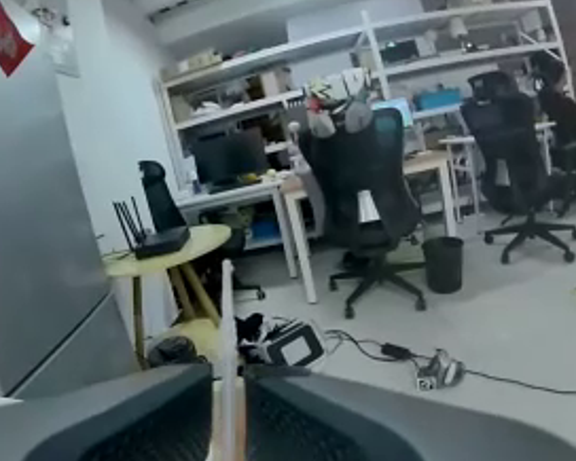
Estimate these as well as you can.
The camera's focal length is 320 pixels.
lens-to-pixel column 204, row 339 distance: 1.37m
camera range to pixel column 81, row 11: 1.33m
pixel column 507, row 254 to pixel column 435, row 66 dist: 1.82m
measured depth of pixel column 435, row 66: 2.73m
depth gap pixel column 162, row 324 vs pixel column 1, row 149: 1.50m
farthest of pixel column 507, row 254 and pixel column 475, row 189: pixel column 475, row 189
